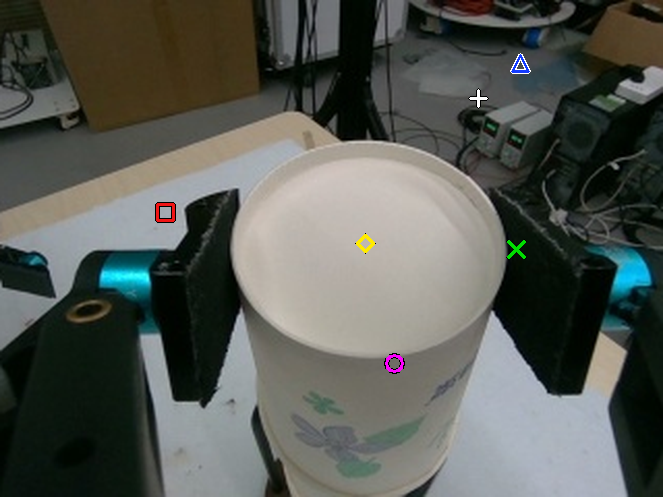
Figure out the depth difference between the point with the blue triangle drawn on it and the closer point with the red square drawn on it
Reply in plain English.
The point with the blue triangle drawn on it is 186.8 centimetres farther back.
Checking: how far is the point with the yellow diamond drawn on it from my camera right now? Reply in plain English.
Estimated at 9.3 centimetres.
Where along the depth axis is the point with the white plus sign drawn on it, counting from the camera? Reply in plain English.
211.0 centimetres from the camera.
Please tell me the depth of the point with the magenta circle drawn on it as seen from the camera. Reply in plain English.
I'd estimate 7.9 centimetres.
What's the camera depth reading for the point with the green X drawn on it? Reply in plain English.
About 9.3 centimetres from the camera.
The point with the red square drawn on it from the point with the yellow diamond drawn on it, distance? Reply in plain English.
About 46.6 centimetres, straight-line.
